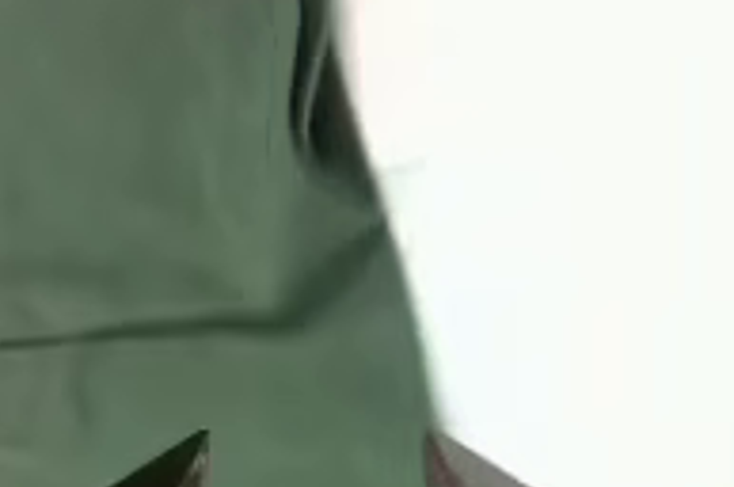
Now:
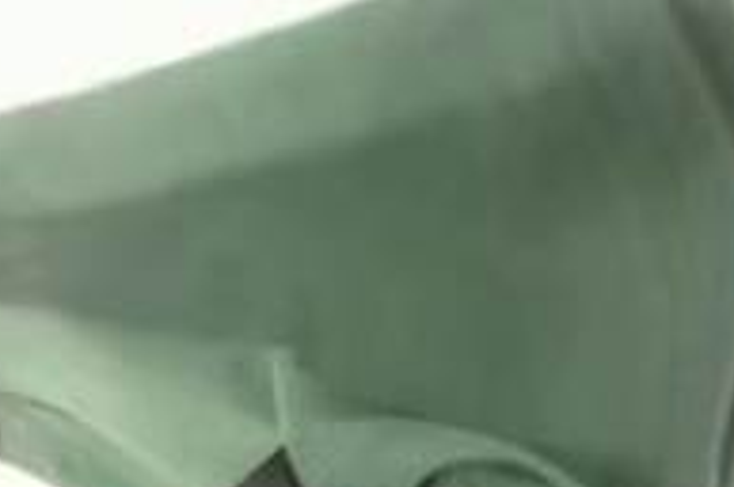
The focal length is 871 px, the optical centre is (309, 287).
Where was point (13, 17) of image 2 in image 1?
out of view
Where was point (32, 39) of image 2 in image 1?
out of view
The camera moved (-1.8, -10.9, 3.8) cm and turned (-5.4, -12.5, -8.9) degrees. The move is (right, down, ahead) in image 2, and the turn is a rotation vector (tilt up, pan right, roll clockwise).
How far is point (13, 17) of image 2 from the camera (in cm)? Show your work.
In image 1: out of view, so can't triangulate
Estimated depth ≈ 37.2 cm
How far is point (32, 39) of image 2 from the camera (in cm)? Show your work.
In image 1: out of view, so can't triangulate
Estimated depth ≈ 36.6 cm
